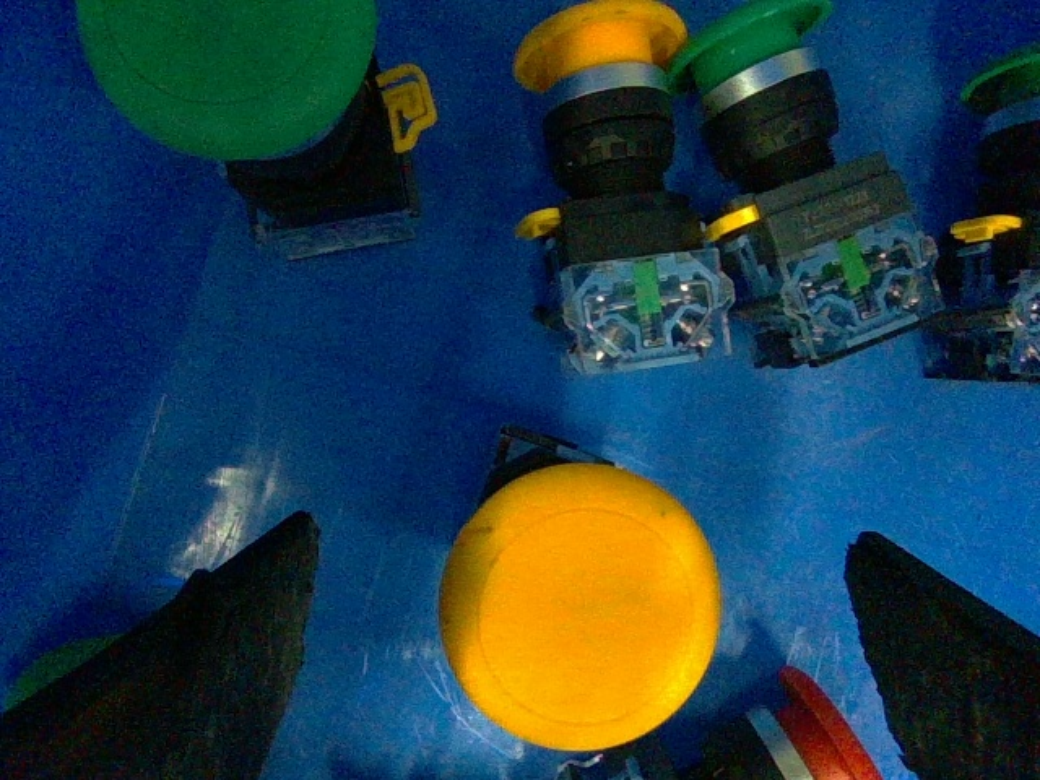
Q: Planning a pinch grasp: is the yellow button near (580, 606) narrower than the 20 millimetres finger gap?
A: no
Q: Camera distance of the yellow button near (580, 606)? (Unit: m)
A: About 0.082 metres.
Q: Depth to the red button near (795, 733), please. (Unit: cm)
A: Around 13.9 centimetres.
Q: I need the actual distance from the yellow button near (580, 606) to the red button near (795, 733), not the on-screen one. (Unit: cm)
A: That's roughly 9.1 centimetres.
